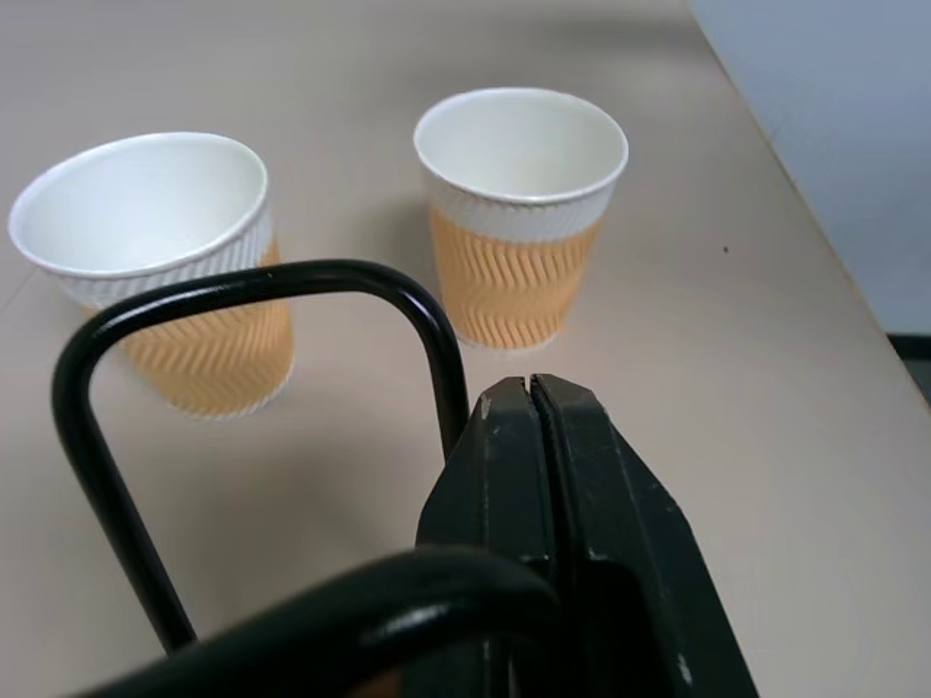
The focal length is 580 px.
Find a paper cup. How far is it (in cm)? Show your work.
Position in the image: (521, 163)
Opposite edges: (511, 89), (555, 333)
Size in pixels = sqrt((555 - 511)**2 + (333 - 89)**2) = 248 px
Actual size ~ 9.8 cm
Distance from the camera = focal length * actual size / size in pixels = 580 * 9.8 / 248 = 22.9 cm
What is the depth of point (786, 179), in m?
0.318
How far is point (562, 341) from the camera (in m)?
0.246
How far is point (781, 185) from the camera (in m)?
0.315
